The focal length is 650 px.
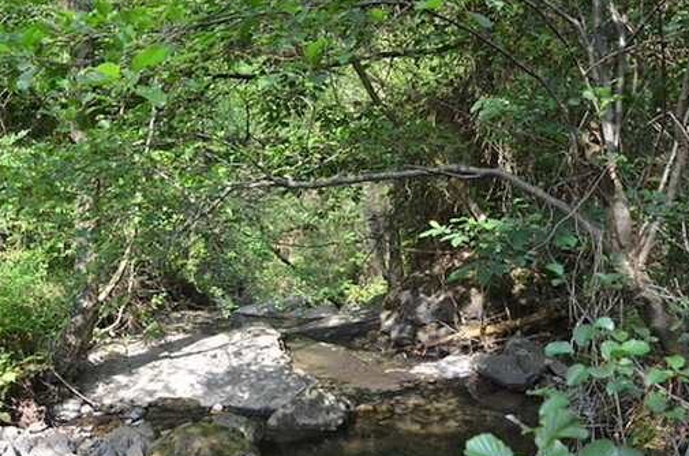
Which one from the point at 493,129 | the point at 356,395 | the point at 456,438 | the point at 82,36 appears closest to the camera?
the point at 82,36

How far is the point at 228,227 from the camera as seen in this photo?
12.4ft

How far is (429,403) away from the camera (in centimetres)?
772

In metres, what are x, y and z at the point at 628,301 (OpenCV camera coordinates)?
(1.16, 0.30, 2.78)

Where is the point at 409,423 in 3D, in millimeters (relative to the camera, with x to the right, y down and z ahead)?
(695, 2110, 7070)

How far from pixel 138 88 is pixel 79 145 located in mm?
1518

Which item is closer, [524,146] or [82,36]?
[82,36]

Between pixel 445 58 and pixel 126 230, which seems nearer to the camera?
pixel 126 230

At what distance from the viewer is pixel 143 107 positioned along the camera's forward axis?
3059 millimetres

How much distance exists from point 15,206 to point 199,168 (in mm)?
1014

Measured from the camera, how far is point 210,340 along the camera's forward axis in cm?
957

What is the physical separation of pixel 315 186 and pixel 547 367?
663cm

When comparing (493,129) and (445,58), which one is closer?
(493,129)

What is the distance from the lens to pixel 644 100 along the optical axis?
12.1 ft

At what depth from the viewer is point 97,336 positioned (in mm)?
8399

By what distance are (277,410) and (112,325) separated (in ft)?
8.31

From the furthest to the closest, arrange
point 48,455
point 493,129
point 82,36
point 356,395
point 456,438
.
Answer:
point 356,395 → point 456,438 → point 48,455 → point 493,129 → point 82,36

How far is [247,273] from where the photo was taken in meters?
7.29

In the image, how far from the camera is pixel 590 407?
7.06 feet

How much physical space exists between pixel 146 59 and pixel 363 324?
36.9 feet

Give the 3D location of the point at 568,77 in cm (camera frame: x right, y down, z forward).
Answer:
(130, -88, 394)

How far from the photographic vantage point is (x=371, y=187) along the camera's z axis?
37.5 ft

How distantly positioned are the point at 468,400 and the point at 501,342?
194cm
